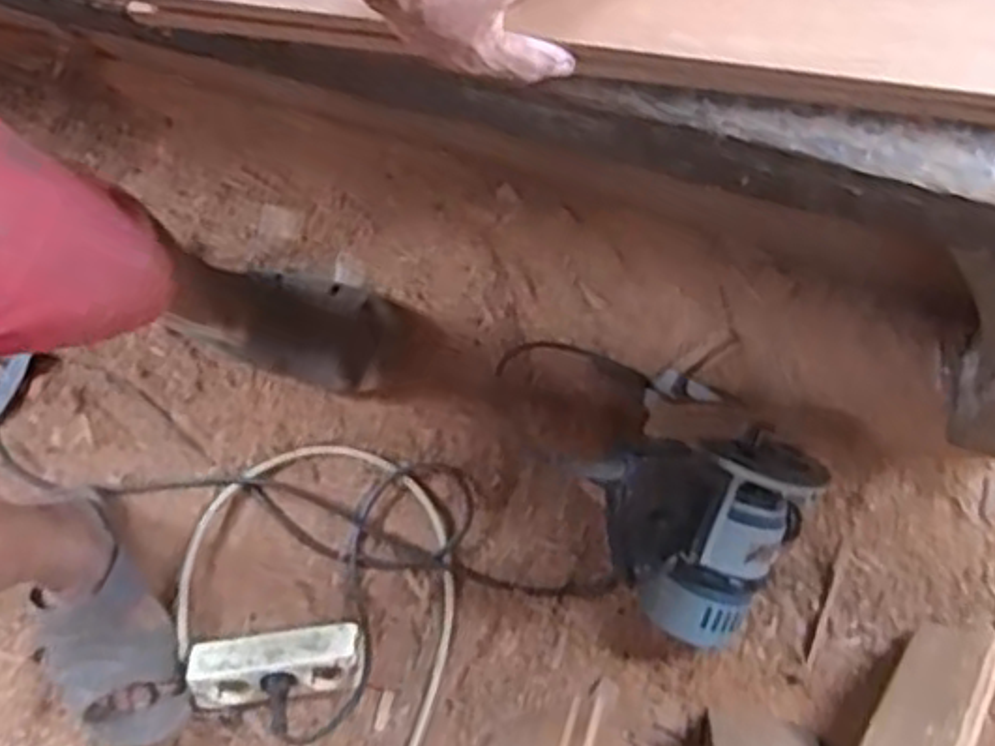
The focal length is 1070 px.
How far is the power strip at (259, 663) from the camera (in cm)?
104.5
